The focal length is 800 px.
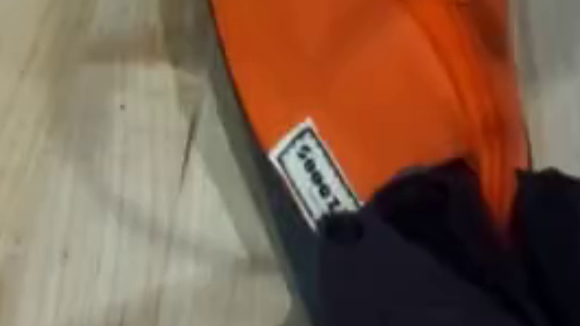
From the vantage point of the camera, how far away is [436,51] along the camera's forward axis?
0.599 feet

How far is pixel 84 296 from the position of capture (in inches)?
10.24

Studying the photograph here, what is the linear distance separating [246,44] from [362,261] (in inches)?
4.18

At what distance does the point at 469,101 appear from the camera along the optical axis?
17.7cm

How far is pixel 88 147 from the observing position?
28.6 cm

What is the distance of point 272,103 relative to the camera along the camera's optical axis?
0.712ft

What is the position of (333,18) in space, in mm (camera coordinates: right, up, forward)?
(11, 37, 201)

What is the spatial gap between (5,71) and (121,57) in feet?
0.141

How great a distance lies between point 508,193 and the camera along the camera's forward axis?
0.170 metres

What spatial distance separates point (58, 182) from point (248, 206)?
6.7 centimetres

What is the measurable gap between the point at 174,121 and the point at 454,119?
14.1 centimetres

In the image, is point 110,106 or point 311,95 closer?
point 311,95

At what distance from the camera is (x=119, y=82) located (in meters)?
0.302

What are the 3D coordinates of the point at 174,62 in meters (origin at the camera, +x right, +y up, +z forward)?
(-0.045, 0.039, 0.309)

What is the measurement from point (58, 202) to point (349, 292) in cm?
17.4

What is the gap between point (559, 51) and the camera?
1.088 feet

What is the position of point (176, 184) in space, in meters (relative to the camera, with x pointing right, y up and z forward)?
(-0.040, -0.008, 0.283)

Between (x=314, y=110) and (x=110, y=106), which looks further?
(x=110, y=106)

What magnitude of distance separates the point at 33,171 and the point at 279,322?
3.95 inches

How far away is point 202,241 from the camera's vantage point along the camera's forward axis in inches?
10.77

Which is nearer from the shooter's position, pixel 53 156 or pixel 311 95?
pixel 311 95
